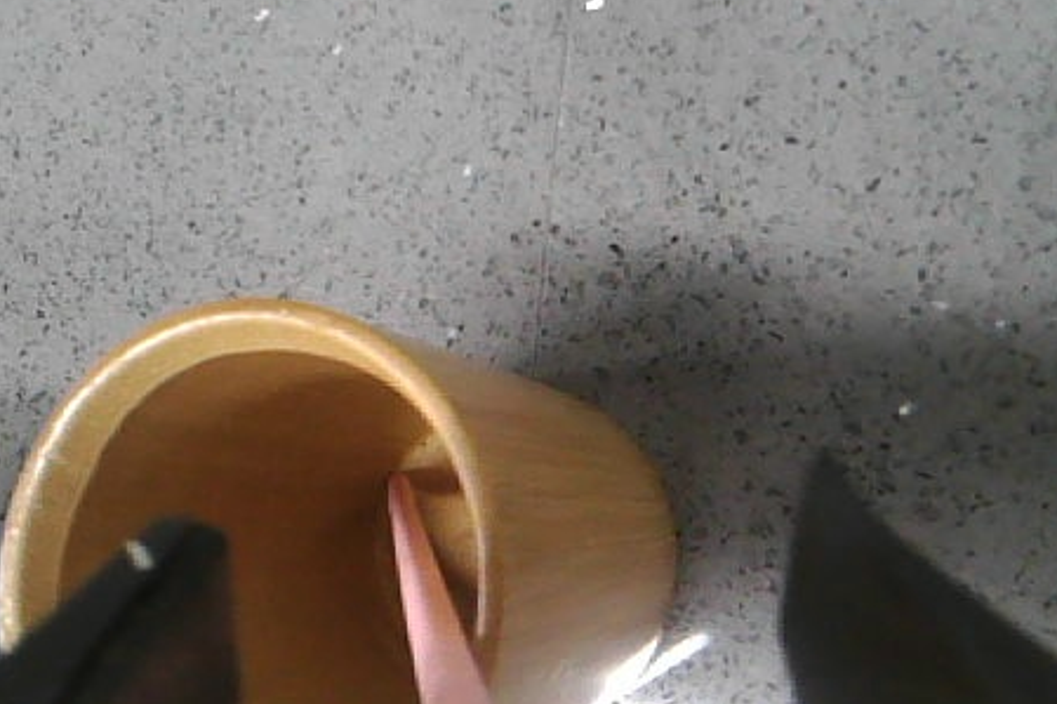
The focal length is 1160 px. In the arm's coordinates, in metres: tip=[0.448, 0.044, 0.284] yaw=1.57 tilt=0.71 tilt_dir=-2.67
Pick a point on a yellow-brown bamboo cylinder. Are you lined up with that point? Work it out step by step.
Yellow-brown bamboo cylinder: pixel (544, 512)
Where the gripper would land, going straight down: (765, 582)
Gap right in the image ≈ -0.014 m
Gap up in the image ≈ 0.011 m
Image right, in the arm's axes = (cos(yaw), sin(yaw)) = (cos(1.57), sin(1.57)) = (0.001, 1.000)
Image up, in the arm's axes = (-sin(yaw), cos(yaw)) = (-1.000, 0.001)
Move = gap right × image right + gap up × image up = -0.014 × (0.001, 1.000) + 0.011 × (-1.000, 0.001) = (-0.011, -0.014) m
Goal = tip + move = (0.448, 0.044) + (-0.011, -0.014) = (0.437, 0.030) m
Length of the move = √((-0.011)² + (-0.014)²) = 0.018 m
Lined up (within 0.02 m)? 0.018 < 0.02, so yes
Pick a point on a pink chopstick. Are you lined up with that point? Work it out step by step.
Pink chopstick: pixel (443, 667)
Where the gripper would land, going straight down: (765, 582)
Gap right in the image ≈ -0.016 m
Gap up in the image ≈ -0.009 m
Image right, in the arm's axes = (cos(yaw), sin(yaw)) = (cos(1.57), sin(1.57)) = (0.001, 1.000)
Image up, in the arm's axes = (-sin(yaw), cos(yaw)) = (-1.000, 0.001)
Move = gap right × image right + gap up × image up = -0.016 × (0.001, 1.000) + (-0.009) × (-1.000, 0.001) = (0.009, -0.016) m
Goal = tip + move = (0.448, 0.044) + (0.009, -0.016) = (0.457, 0.028) m
Length of the move = √(0.009² + (-0.016)²) = 0.018 m
Lined up (within 0.02 m)? 0.018 < 0.02, so yes
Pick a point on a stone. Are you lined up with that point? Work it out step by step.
Stone: pixel (570, 90)
Where the gripper would land, going straight down: (765, 582)
Gap right in the image ≈ -0.039 m
Gap up in the image ≈ 0.125 m
Image right, in the arm's axes = (cos(yaw), sin(yaw)) = (cos(1.57), sin(1.57)) = (0.001, 1.000)
Image up, in the arm's axes = (-sin(yaw), cos(yaw)) = (-1.000, 0.001)
Move = gap right × image right + gap up × image up = -0.039 × (0.001, 1.000) + 0.125 × (-1.000, 0.001) = (-0.125, -0.039) m
Goal = tip + move = (0.448, 0.044) + (-0.125, -0.039) = (0.323, 0.005) m
Length of the move = √((-0.125)² + (-0.039)²) = 0.131 m
Lined up (within 0.02 m)? 0.131 ≥ 0.02, so no
